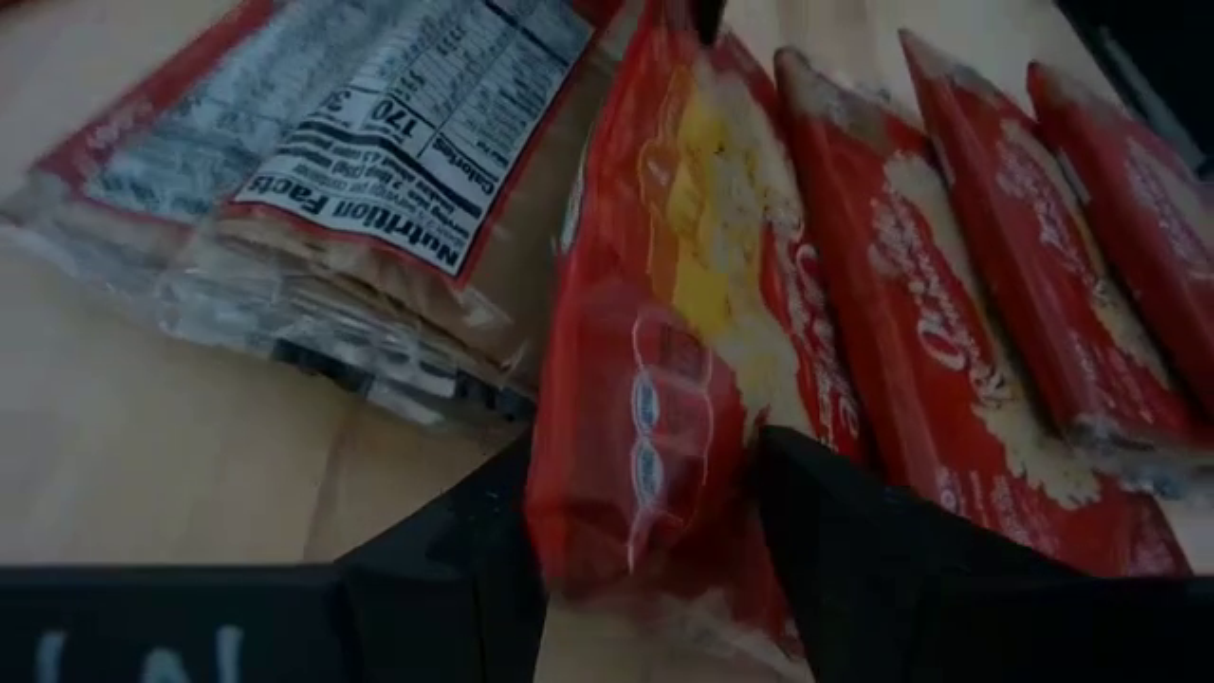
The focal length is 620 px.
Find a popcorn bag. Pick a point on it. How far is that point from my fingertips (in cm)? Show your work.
Where the fingertips would meet: pixel (668, 455), depth ≈ 11.0 cm
Popcorn bag: pixel (1123, 416), depth ≈ 15.8 cm
Ahead = object depth - fingertip depth = 15.8 - 11.0 = 4.8 cm
Right of the fingertips ≈ 12.3 cm
Down from the fingertips ≈ -0.1 cm
Distance = sqrt(ahead^2 + right^2 + down^2) = sqrt(4.8^2 + 12.3^2 + (-0.1)^2) = 13.2 cm
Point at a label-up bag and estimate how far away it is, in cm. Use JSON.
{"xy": [693, 353], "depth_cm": 10.3}
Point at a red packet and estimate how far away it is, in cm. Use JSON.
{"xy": [1135, 186], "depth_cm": 22.2}
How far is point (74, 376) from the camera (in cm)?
12.0
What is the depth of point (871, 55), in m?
0.274
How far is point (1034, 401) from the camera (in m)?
0.168
